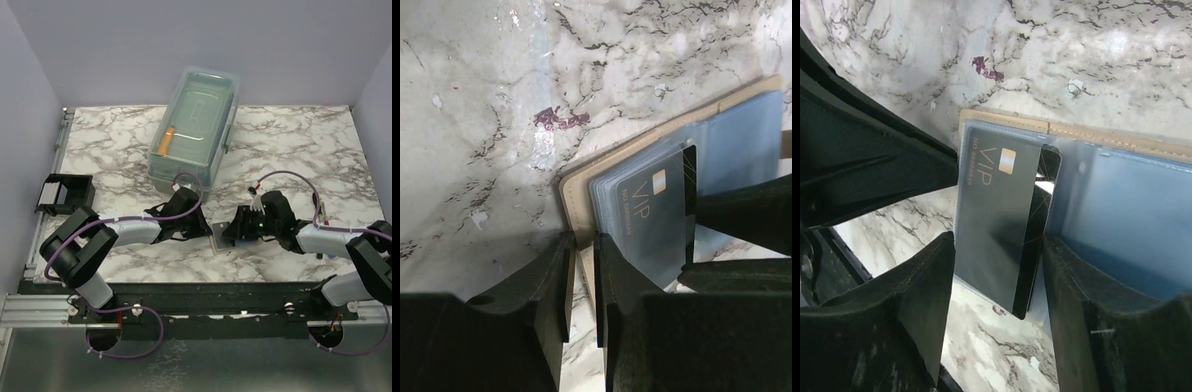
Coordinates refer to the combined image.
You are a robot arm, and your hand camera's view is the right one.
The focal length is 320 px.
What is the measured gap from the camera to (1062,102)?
0.469 feet

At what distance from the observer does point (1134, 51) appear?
0.392 ft

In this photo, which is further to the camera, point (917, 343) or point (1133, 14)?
point (1133, 14)

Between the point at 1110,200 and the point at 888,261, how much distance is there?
0.685 ft

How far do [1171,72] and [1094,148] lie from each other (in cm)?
3.9

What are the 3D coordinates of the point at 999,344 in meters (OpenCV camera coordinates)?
(0.002, 0.090, 0.194)

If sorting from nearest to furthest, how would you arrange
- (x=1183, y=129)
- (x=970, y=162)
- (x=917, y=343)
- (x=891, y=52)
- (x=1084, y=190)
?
(x=917, y=343), (x=1183, y=129), (x=1084, y=190), (x=970, y=162), (x=891, y=52)

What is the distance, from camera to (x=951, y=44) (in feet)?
0.612

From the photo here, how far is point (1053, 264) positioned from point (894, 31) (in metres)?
0.199

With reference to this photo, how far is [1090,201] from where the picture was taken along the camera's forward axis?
5.28 inches

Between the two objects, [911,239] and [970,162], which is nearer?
[970,162]

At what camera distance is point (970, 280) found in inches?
7.26

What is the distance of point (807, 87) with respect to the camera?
0.134 metres

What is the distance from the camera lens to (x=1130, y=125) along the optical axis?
0.407 ft

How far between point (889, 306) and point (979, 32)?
15.0 centimetres

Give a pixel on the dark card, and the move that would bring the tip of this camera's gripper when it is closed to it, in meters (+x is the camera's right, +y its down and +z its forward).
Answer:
(999, 216), offset (0.001, -0.010, 0.012)

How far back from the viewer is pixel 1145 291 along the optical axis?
121 mm

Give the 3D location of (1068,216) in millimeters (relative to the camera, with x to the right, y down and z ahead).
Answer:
(32, 9, 143)
